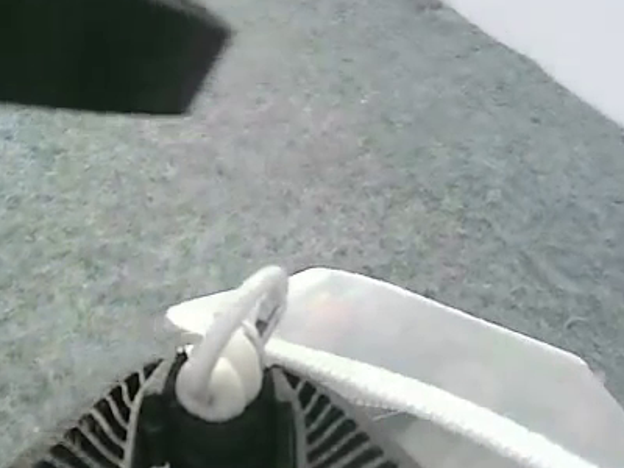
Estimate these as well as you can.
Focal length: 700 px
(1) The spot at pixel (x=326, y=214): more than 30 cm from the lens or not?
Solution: yep
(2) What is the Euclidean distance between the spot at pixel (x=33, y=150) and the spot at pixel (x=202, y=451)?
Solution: 30.5 cm
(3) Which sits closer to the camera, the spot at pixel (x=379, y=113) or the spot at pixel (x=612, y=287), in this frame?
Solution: That's the spot at pixel (x=612, y=287).
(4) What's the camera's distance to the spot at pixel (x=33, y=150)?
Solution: Somewhere near 37.6 cm.
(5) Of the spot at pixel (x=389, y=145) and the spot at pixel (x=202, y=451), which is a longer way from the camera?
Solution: The spot at pixel (x=389, y=145) lies farther out.
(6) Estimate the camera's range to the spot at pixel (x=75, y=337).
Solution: 30.7 cm.
